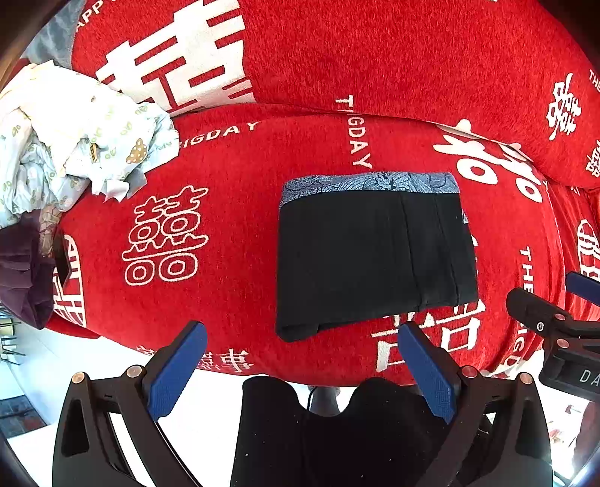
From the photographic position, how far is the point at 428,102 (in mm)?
303

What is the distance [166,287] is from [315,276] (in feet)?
0.806

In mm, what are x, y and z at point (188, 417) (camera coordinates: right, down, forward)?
(-528, 762, 782)

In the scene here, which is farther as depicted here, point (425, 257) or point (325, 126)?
point (325, 126)

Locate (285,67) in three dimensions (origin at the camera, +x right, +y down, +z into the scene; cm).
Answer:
(-2.7, -30.7, 28.5)

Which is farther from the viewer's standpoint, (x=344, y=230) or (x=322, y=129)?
(x=322, y=129)

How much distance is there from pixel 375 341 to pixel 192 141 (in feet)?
1.573

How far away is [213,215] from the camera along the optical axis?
34.9cm

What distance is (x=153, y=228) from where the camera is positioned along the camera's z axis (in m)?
0.342

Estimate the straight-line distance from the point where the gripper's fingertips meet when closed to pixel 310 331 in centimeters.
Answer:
14.2

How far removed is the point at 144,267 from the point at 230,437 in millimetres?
911

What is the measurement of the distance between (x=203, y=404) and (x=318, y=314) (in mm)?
923

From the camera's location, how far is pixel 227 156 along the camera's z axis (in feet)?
1.226

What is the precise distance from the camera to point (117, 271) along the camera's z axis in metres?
0.331

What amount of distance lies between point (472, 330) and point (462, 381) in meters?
0.323

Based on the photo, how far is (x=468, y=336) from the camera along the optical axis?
0.286 m

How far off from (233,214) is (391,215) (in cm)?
23.5

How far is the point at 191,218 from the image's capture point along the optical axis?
34.6cm

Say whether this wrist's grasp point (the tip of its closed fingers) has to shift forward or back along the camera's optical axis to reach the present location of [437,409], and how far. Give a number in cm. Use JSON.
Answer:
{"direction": "back", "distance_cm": 6.7}

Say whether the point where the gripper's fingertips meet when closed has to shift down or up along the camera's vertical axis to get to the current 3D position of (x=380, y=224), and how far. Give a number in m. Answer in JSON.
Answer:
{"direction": "up", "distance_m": 0.071}

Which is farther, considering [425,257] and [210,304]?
[210,304]

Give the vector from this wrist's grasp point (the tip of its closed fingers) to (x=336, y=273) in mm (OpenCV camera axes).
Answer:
(39, -14, 126)

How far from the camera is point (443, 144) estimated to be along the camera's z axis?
35.9 centimetres

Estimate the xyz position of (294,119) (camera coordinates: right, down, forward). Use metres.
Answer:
(-0.013, -0.257, 0.386)

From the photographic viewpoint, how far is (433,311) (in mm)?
294
